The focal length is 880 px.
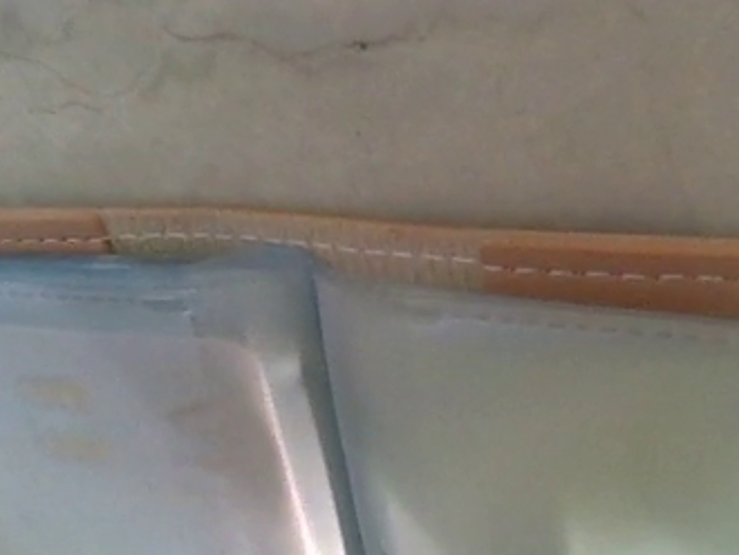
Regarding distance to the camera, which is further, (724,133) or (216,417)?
(216,417)

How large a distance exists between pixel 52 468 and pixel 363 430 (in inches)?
1.64

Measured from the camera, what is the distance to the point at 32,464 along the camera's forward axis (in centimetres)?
10.5

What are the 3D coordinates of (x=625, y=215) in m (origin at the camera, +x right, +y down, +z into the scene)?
(0.022, -0.005, 0.075)

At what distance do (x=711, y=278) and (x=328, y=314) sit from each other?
34mm

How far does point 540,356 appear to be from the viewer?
0.07 metres

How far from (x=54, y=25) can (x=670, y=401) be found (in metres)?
0.07

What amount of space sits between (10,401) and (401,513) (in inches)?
1.83

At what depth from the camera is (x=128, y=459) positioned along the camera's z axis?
97mm

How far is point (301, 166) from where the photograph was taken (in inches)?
3.40

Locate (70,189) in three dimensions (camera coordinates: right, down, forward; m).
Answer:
(-0.033, -0.010, 0.101)

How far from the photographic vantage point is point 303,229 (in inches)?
3.41

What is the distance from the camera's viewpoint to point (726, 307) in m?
0.07

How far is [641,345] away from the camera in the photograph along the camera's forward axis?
0.230ft

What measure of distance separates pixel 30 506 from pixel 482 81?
7.6cm

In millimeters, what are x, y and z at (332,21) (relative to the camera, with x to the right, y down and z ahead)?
(-3, -22, 78)

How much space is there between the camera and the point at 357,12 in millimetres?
76

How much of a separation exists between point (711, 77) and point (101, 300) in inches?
2.35

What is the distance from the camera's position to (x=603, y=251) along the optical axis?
2.86 inches
